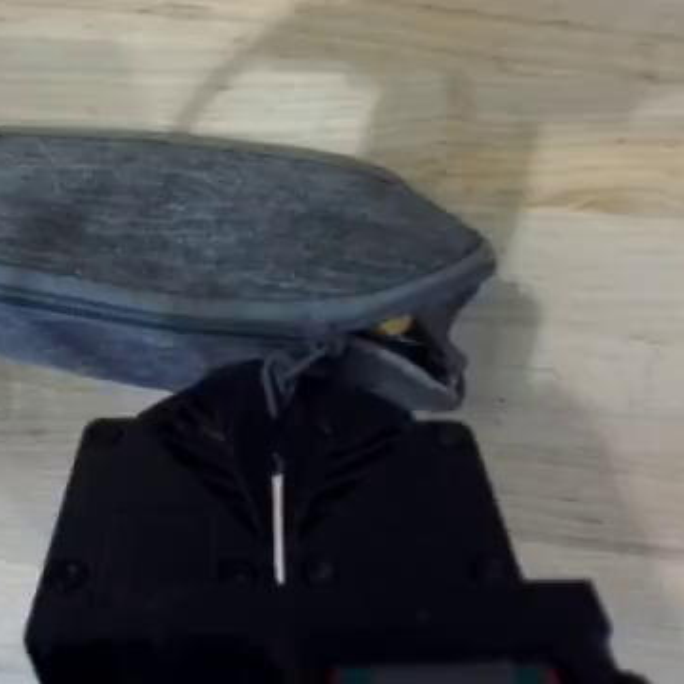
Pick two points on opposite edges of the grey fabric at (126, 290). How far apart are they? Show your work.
True size: about 8.3 cm
Opposite edges: (116, 378), (144, 135)
Size in the image = sqrt((144 - 116)^2 + (378 - 135)^2) = 245 px
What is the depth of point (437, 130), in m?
0.251
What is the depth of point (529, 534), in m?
0.289
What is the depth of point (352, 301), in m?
0.206
